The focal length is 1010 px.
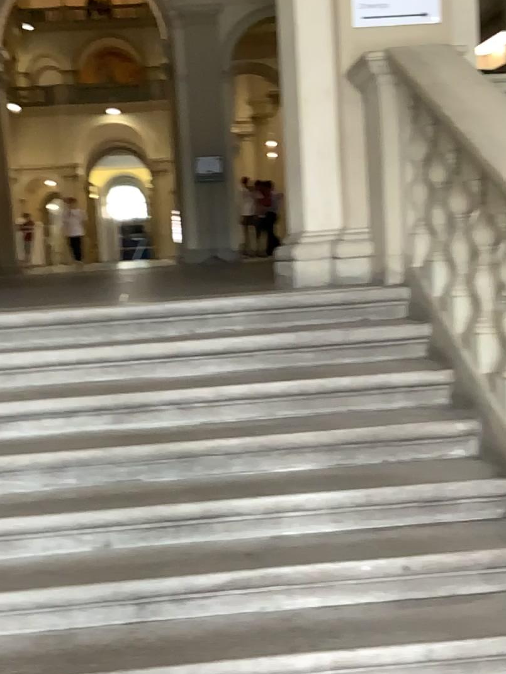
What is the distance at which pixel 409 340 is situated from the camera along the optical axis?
168 inches

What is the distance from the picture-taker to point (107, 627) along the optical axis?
2.91 m

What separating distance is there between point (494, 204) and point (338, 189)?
148cm

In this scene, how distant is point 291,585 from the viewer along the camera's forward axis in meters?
3.05

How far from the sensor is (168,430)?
373cm

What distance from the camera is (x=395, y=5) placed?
501 cm

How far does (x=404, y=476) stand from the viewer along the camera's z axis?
3.52m

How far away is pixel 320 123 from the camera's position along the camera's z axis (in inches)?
197

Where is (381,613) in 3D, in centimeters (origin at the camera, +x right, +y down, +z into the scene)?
(37, 81, 293)

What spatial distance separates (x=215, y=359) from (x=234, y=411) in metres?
0.36

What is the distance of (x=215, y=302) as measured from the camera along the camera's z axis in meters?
4.49

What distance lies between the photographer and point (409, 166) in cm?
449

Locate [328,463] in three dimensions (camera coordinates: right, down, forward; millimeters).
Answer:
(269, 447, 3578)

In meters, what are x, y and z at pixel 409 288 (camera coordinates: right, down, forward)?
(0.68, -0.21, 4.44)
